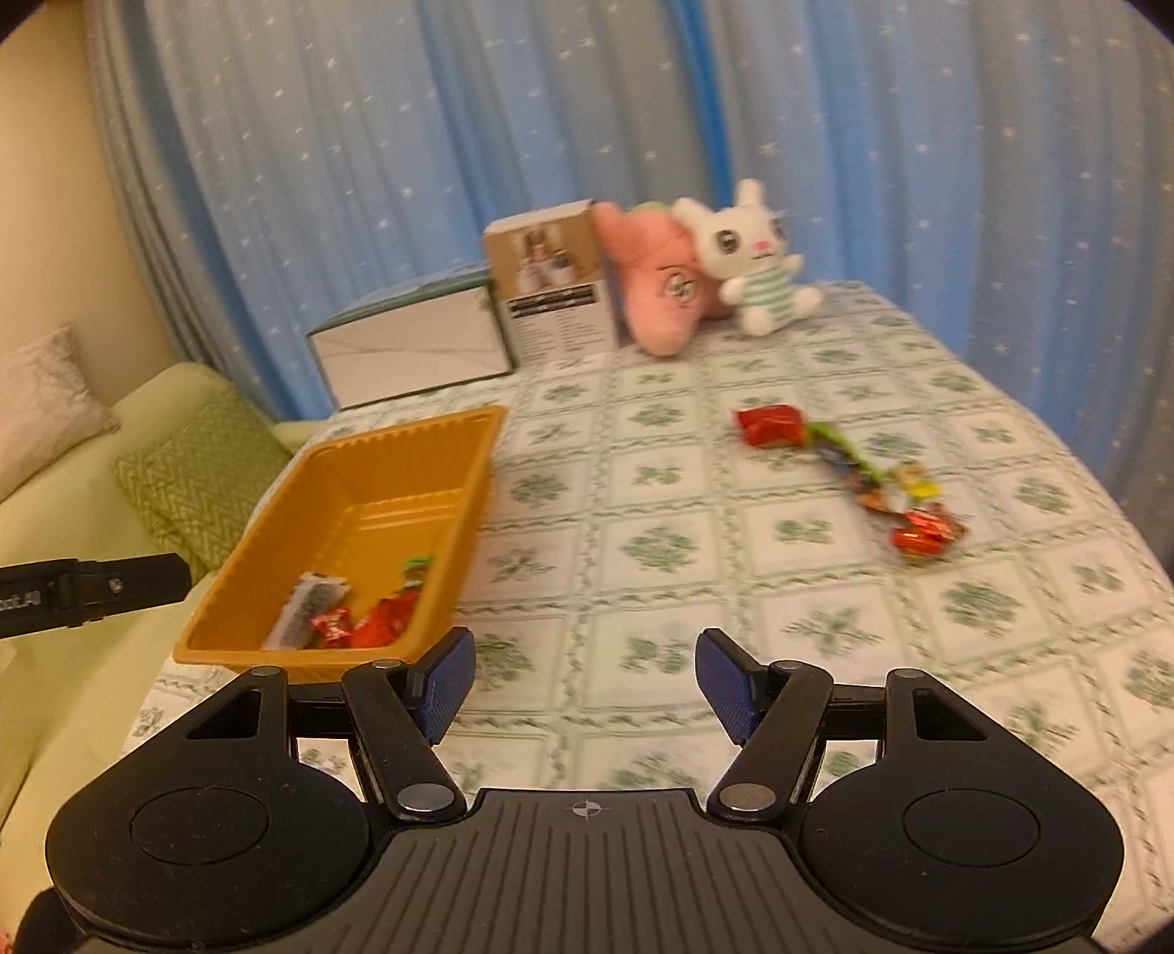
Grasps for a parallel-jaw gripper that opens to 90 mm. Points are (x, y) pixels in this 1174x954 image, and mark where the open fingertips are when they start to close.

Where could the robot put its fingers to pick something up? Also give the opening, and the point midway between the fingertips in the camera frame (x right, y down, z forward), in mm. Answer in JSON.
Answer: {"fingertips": [[842, 498], [948, 500]], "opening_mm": 81, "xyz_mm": [216, -6, 339]}

